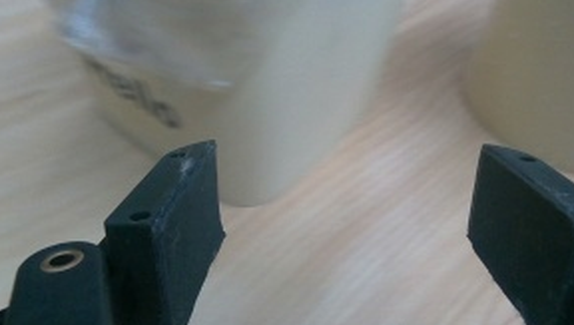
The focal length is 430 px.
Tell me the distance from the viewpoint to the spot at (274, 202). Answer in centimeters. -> It's roughly 23.3 centimeters from the lens.
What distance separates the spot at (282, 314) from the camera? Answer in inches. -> Its depth is about 7.6 inches.
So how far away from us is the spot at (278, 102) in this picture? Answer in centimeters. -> I'd estimate 18.5 centimeters.
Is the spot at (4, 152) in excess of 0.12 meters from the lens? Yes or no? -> yes
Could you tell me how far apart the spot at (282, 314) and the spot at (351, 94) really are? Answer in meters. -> I get 0.118 meters.
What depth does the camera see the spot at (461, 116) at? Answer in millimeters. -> The depth is 277 millimeters.
